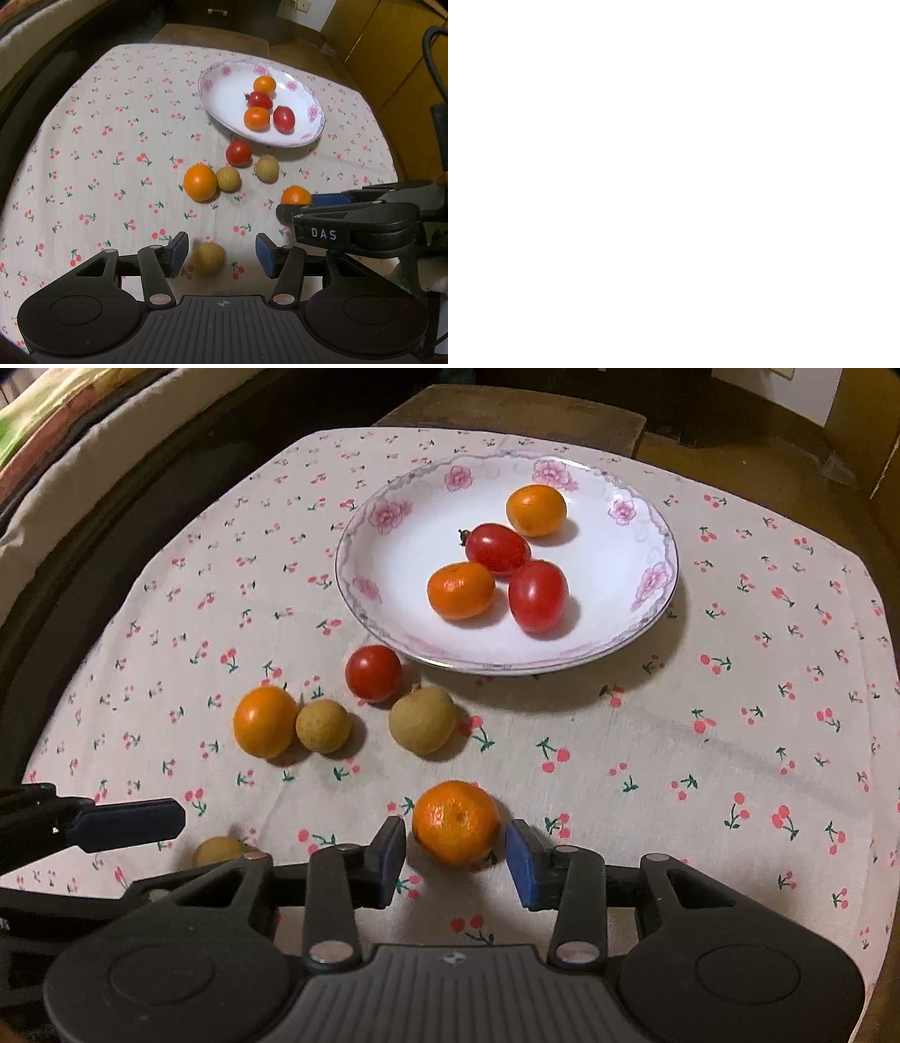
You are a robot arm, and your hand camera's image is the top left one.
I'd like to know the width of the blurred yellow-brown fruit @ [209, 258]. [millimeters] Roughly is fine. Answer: 30 mm
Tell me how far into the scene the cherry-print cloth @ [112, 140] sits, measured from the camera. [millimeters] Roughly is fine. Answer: 224 mm
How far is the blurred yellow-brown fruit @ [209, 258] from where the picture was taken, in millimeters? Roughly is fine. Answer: 171 mm
